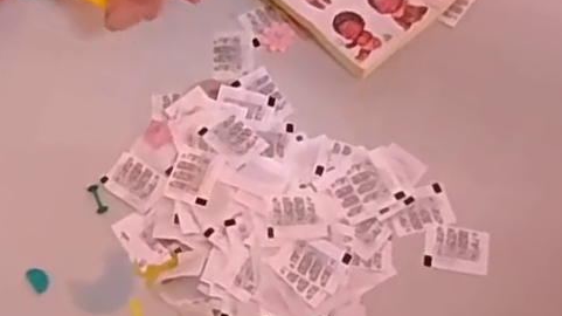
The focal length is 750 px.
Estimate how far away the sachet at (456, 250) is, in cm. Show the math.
Opposite edges: (423, 249), (489, 249)
Real size ≈ 3.3 cm
Size in pixels = 489 - 423 = 66 px
Distance = focal length × real size / size in pixels = 750 × 3.3 / 66 = 37.5 cm
